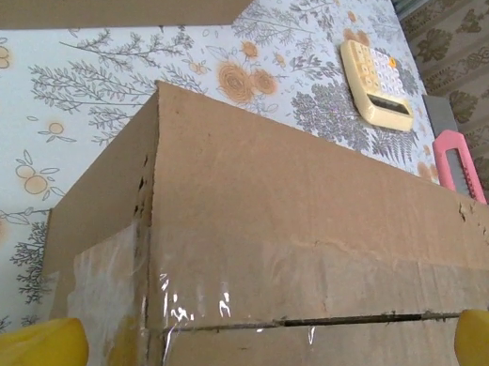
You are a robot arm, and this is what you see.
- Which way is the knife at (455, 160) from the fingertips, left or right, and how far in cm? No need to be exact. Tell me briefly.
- 15 cm to the right, more or less.
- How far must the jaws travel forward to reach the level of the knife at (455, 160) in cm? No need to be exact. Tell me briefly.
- 20 cm ahead.
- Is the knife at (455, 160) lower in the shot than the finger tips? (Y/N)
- N.
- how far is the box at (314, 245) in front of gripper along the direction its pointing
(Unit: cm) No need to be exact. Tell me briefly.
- About 3 cm along the axis.
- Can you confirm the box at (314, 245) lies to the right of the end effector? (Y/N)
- Y
